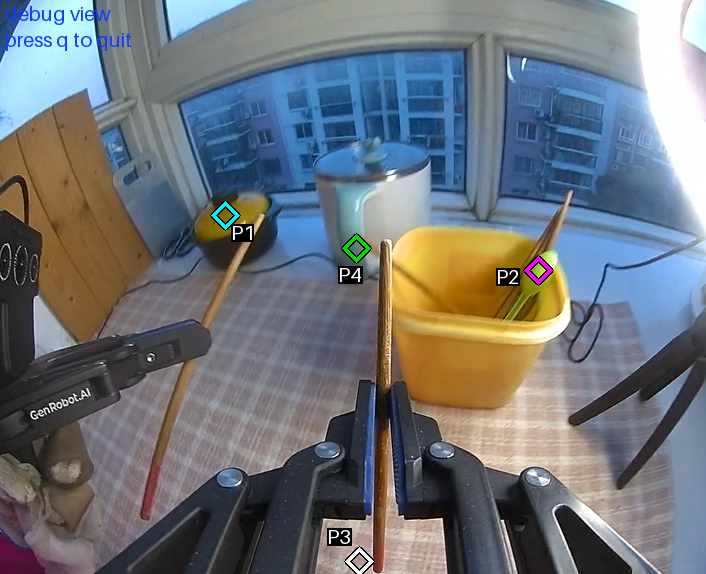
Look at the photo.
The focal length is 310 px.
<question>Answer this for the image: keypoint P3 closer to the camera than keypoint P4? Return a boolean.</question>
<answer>true</answer>
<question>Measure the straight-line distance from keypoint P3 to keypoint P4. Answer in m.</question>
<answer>0.336 m</answer>
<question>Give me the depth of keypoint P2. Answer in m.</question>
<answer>0.221 m</answer>
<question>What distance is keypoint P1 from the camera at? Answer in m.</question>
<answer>0.485 m</answer>
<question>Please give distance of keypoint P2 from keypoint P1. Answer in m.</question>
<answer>0.462 m</answer>
